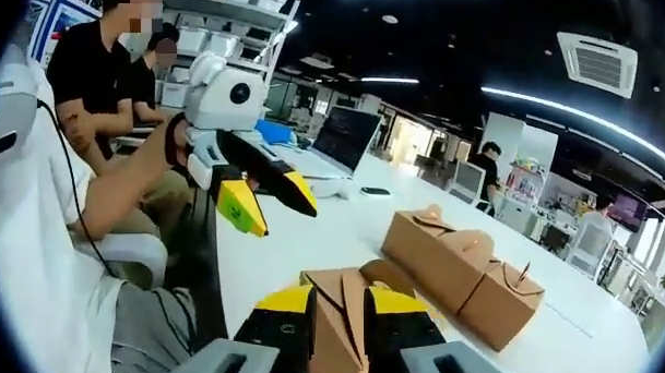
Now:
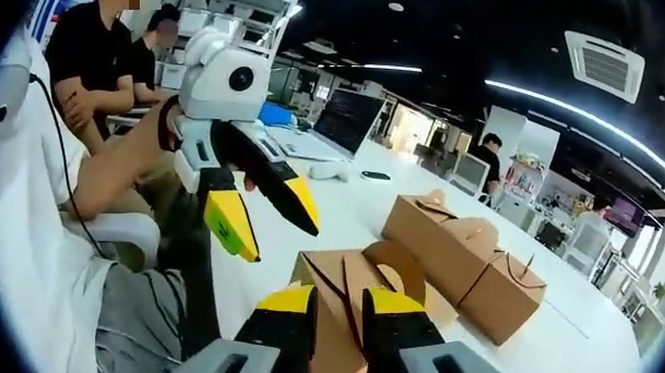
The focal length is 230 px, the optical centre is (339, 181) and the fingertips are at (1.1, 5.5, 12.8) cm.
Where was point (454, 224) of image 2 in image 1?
[451, 237]
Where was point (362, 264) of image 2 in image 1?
[359, 282]
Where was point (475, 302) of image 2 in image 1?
[473, 310]
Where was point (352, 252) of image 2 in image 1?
[350, 270]
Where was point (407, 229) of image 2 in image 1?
[406, 244]
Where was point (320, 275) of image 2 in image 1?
[320, 291]
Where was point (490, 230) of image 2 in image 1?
[487, 241]
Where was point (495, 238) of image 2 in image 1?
[491, 248]
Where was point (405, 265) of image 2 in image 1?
[400, 283]
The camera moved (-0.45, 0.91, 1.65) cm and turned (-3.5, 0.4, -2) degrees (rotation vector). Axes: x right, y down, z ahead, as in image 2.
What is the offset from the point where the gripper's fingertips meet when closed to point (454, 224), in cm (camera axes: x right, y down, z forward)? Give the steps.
In image 1: (451, 237)
Lens distortion: too large to triangulate
Depth ≈ 30.3 cm
Right of the camera ≈ 16.9 cm
Down from the camera ≈ 6.3 cm
From the fingertips = (right, down, depth) - fingertips = (16.9, 6.3, 30.3) - (1.1, 5.5, 12.8) = (15.8, 0.8, 17.5) cm
Between the fingers? no
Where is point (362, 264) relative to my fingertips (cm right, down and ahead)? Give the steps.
In image 1: (359, 282)
Lens distortion: small
Corrected for the turn = (359, 282) rotated by (3.5, -0.4, 2) degrees = (354, 266)
Shift in x = 354 - 362 = -8 px, too small to triangulate
Depth ≈ 15.8 cm
Right of the camera ≈ 1.7 cm
Down from the camera ≈ 6.1 cm
From the fingertips = (right, down, depth) - fingertips = (1.7, 6.1, 15.8) - (1.1, 5.5, 12.8) = (0.6, 0.6, 3.0) cm
Between the fingers? no
